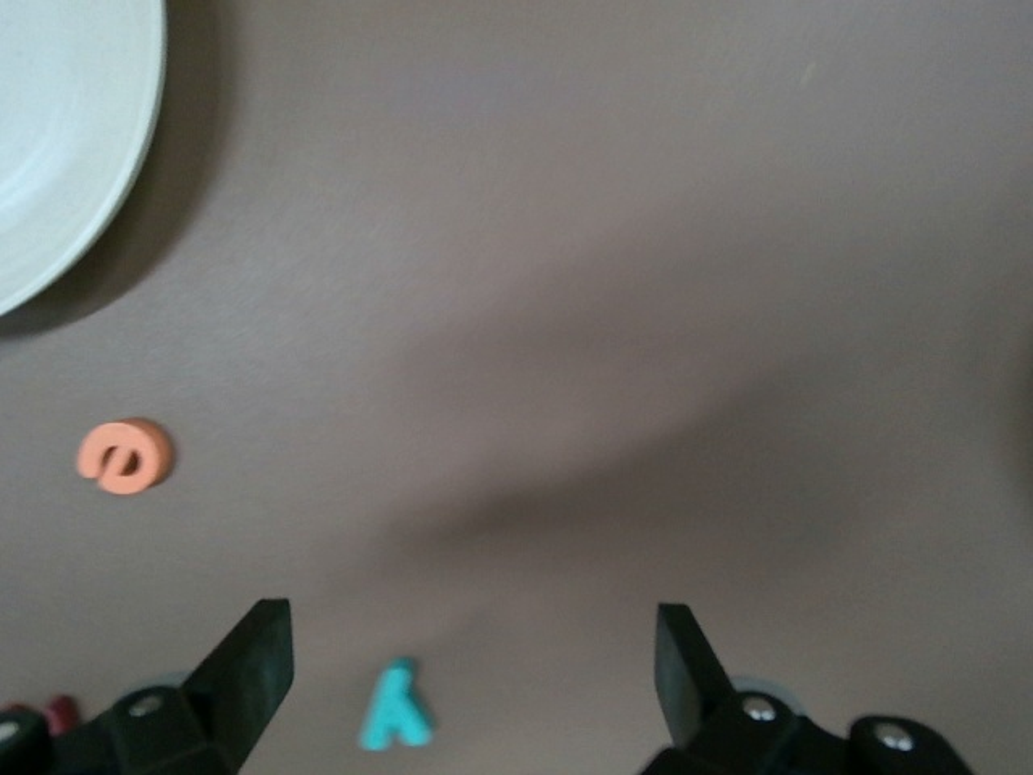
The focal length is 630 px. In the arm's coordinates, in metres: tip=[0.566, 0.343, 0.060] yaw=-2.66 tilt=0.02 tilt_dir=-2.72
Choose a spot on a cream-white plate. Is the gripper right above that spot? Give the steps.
Cream-white plate: at (81, 60)
Going straight down, the gripper lands at: (485, 532)
Error right in the picture ≈ -0.122 m
Error up in the picture ≈ 0.160 m
Picture right, in the arm's axes = (cos(yaw), sin(yaw)) = (cos(-2.66), sin(-2.66)) = (-0.886, -0.463)
Picture up, in the arm's axes = (-sin(yaw), cos(yaw)) = (0.463, -0.886)
Move = error right * picture right + error up * picture up = -0.122 * (-0.886, -0.463) + 0.160 * (0.463, -0.886) = (0.182, -0.085) m
New position = tip + move = (0.566, 0.343) + (0.182, -0.085) = (0.748, 0.258) m
Length of the move = sqrt(0.182^2 + (-0.085)^2) = 0.201 m
Lined up (within 0.02 m)? 0.201 >= 0.02, so no
